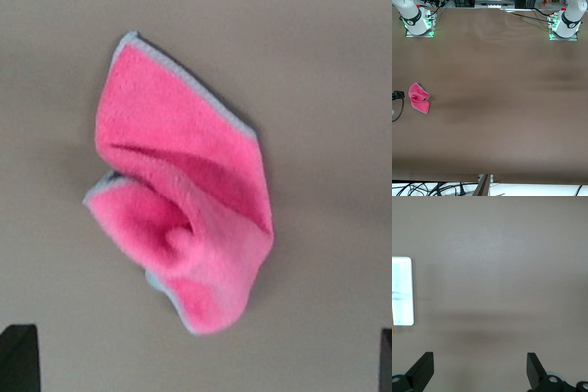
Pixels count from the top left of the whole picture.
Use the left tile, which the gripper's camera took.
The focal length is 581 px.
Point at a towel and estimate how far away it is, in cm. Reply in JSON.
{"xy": [184, 210], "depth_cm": 31.5}
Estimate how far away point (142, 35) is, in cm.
35.0
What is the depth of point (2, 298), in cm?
42.4
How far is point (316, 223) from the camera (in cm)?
39.6
